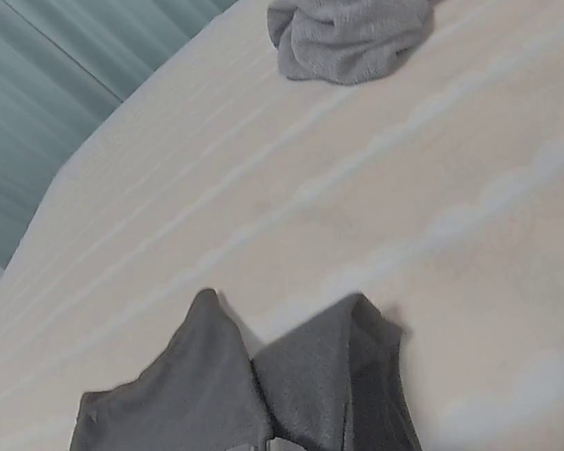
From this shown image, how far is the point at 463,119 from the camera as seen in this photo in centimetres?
18.1

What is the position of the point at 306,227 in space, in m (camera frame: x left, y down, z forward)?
(-0.014, 0.001, 0.204)

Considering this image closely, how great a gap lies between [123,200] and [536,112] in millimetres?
461

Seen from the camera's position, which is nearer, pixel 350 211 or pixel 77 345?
pixel 350 211

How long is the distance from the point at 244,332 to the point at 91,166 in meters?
0.818

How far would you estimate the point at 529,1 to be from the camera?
0.205 metres

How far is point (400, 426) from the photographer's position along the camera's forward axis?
0.345ft

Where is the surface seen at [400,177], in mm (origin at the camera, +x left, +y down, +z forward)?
(-62, -26, 184)

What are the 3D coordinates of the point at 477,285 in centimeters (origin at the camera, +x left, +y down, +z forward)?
(-7.6, 2.2, 12.7)

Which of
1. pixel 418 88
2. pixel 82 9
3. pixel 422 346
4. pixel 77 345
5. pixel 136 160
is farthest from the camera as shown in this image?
pixel 82 9

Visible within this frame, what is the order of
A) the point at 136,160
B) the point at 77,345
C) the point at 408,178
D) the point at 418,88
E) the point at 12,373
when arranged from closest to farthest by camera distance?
the point at 408,178 < the point at 418,88 < the point at 77,345 < the point at 12,373 < the point at 136,160

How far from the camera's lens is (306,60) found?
0.902ft

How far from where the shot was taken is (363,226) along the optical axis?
18.0cm

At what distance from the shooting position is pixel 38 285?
21.26 inches

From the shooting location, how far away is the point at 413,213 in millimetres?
166

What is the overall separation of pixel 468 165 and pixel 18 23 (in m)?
1.792

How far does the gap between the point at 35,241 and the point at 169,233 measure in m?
0.763

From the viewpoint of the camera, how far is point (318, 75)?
11.68 inches

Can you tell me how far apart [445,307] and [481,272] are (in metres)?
0.020

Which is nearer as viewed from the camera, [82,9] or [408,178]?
[408,178]

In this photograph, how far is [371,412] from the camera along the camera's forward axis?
10.9 cm

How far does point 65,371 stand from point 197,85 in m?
0.492

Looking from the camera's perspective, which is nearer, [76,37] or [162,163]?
[162,163]
